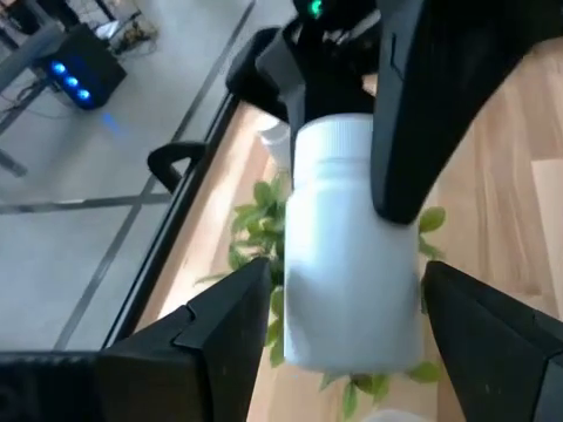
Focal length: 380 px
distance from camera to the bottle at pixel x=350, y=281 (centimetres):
9.8
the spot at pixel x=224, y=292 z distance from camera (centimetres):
8.3
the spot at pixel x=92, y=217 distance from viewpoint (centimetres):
235.1
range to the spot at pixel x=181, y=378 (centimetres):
5.4
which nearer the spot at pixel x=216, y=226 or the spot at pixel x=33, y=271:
spot at pixel x=216, y=226
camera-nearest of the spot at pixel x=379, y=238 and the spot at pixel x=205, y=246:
spot at pixel x=379, y=238
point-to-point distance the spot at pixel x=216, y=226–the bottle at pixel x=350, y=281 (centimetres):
39.6
